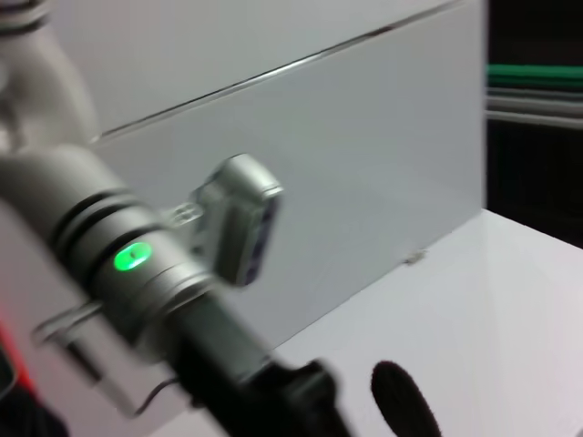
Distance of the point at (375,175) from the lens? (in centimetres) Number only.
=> 88.5
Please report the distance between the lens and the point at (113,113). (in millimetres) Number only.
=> 630
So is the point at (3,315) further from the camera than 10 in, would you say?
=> Yes.
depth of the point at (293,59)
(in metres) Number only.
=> 0.737
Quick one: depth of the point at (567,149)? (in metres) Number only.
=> 2.359
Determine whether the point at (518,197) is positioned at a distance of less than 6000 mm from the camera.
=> Yes.
